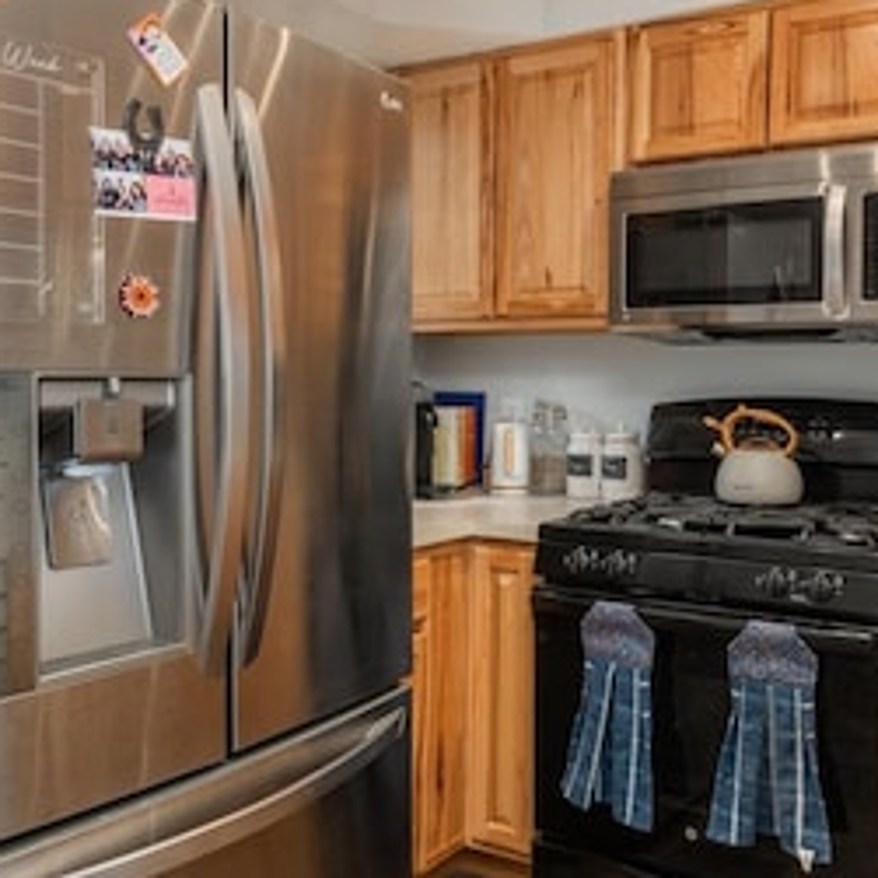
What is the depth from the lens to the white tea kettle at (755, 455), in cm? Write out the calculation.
Edges: (754, 406), (754, 507)
Actual size parallel to the image plane: about 24.5 cm
Size in pixels = 507 - 406 = 101 px
Focal length: about 1040 px
Distance = focal length * actual size / size in pixels = 1040 * 24.5 / 101 = 252.3 cm
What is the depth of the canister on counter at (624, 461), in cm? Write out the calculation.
Edges: (621, 428), (621, 500)
Actual size parallel to the image plane: about 20.3 cm
Size in pixels = 500 - 428 = 72 px
Distance = focal length * actual size / size in pixels = 1040 * 20.3 / 72 = 293.2 cm
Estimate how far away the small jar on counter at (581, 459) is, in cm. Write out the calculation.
Edges: (584, 428), (579, 500)
Actual size parallel to the image plane: about 20.5 cm
Size in pixels = sqrt((584 - 579)^2 + (500 - 428)^2) = 72 px
Distance = focal length * actual size / size in pixels = 1040 * 20.5 / 72 = 296.1 cm
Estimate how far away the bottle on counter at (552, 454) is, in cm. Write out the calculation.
Edges: (551, 401), (548, 496)
Actual size parallel to the image plane: about 28.3 cm
Size in pixels = sqrt((551 - 548)^2 + (496 - 401)^2) = 95 px
Distance = focal length * actual size / size in pixels = 1040 * 28.3 / 95 = 309.8 cm
